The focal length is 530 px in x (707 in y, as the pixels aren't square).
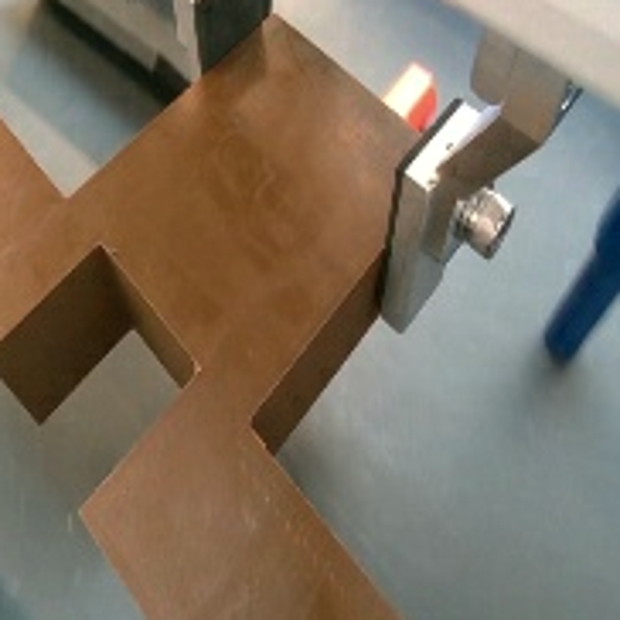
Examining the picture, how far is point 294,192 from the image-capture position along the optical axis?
133mm

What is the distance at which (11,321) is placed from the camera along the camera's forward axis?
0.377 ft

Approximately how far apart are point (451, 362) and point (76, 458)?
0.148 meters

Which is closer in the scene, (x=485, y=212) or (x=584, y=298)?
(x=485, y=212)

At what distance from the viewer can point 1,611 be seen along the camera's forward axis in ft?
0.526

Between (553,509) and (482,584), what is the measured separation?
1.49 inches

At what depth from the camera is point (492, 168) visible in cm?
10.6

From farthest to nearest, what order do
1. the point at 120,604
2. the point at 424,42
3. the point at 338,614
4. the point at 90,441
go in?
the point at 424,42 > the point at 90,441 > the point at 120,604 > the point at 338,614

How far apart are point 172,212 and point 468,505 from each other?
0.437 feet

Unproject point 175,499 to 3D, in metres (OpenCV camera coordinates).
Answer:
(-0.026, 0.027, 0.101)

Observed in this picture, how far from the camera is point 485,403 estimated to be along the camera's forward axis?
21.5 cm

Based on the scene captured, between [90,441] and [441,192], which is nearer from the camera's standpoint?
[441,192]

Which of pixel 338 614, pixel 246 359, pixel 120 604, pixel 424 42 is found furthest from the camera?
pixel 424 42

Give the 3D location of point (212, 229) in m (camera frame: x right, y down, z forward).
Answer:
(-0.024, -0.015, 0.128)

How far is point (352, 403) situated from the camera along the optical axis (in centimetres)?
20.8

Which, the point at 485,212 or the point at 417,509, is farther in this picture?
the point at 417,509

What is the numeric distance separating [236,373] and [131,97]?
0.197 m

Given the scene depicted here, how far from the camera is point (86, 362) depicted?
0.141 m

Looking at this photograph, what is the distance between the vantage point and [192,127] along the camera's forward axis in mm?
140

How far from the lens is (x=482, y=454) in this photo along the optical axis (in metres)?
0.205

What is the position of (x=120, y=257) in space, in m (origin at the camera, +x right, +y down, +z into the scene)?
(-0.045, -0.009, 0.124)

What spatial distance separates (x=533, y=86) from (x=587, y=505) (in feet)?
0.499

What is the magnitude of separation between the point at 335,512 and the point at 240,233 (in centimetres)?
9.4
